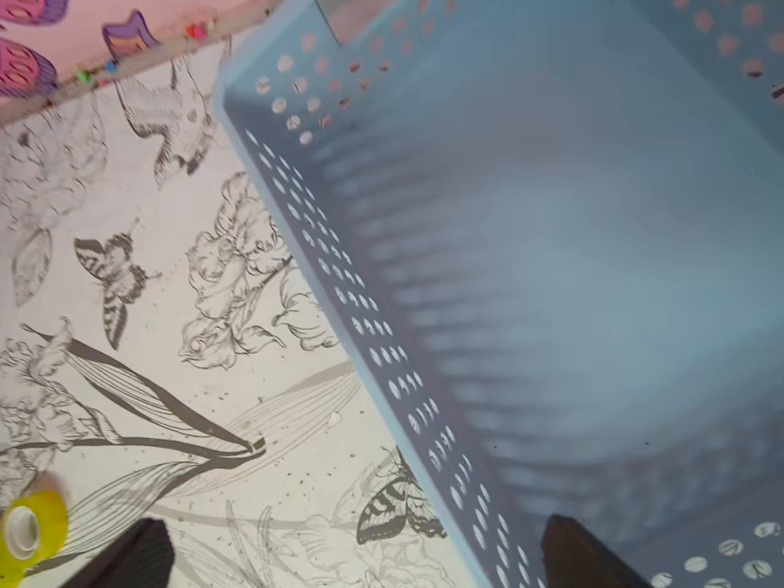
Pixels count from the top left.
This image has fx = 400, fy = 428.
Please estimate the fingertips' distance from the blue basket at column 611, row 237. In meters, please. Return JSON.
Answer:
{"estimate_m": 0.19}
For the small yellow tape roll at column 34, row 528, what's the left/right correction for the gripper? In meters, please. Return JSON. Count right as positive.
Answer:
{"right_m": -0.25}
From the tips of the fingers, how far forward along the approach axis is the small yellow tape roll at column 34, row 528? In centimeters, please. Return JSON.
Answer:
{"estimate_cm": 14}
